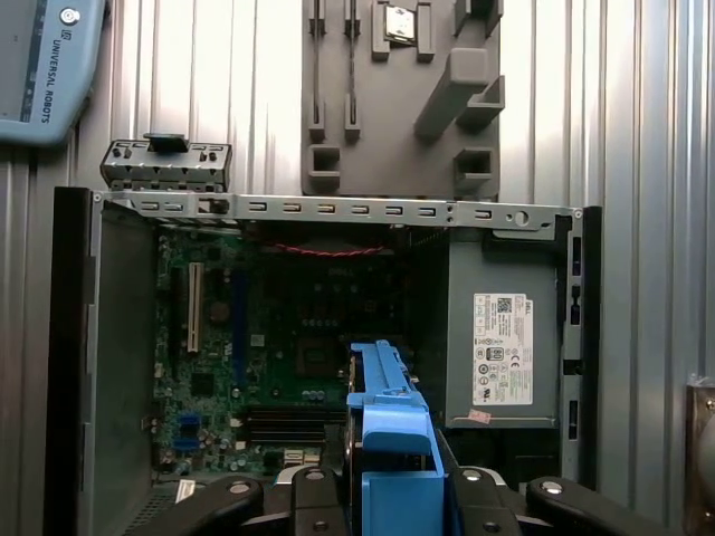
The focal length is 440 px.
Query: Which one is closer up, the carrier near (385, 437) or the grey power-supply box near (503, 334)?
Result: The carrier.
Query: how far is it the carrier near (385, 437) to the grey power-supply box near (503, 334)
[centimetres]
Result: Around 21.3 cm.
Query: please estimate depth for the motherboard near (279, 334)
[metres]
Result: Around 0.437 m.
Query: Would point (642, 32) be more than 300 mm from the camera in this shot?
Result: Yes.
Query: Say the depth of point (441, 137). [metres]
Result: Around 0.462 m.
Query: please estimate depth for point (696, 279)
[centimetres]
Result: Around 48.4 cm.
